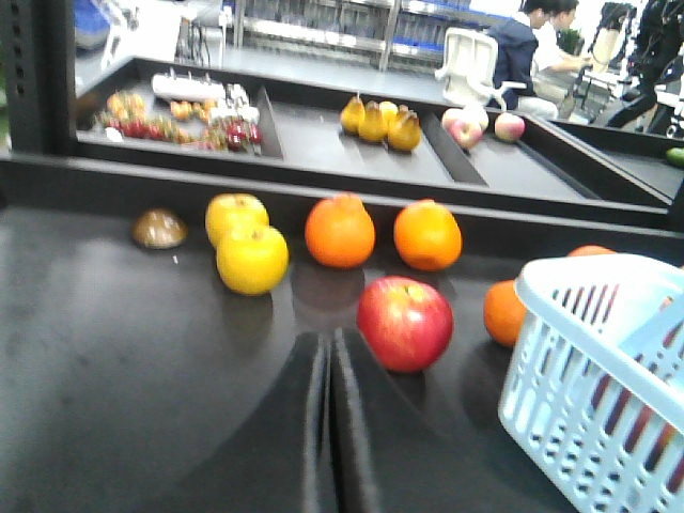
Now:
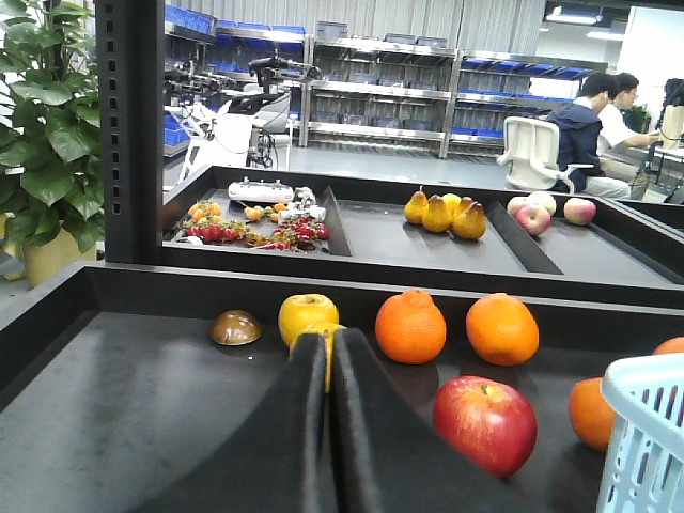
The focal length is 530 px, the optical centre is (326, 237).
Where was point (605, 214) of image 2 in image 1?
[533, 132]
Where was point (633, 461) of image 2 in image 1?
[537, 353]
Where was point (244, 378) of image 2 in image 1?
[169, 280]
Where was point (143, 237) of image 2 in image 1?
[54, 128]
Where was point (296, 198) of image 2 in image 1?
[228, 96]
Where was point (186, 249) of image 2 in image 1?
[104, 144]
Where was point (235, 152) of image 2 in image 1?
[162, 45]
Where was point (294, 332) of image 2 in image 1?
[222, 234]
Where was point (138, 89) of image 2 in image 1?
out of view
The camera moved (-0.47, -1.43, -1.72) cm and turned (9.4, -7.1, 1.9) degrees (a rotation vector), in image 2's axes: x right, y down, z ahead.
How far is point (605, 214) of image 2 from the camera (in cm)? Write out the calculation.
Same point in image 1: (533, 132)
Lens distortion: small
With the camera's turn undone = (533, 132) rotated by (-9.4, 7.1, -1.9) degrees = (605, 209)
Parallax in y = 209 - 214 = -5 px, too small to triangulate
Estimated depth ≈ 165.0 cm
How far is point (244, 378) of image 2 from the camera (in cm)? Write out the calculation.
Same point in image 1: (169, 280)
Lens distortion: small
With the camera's turn undone = (169, 280) rotated by (-9.4, 7.1, -1.9) degrees = (238, 371)
Parallax in y = 371 - 378 = -7 px, too small to triangulate
Estimated depth ≈ 68.8 cm
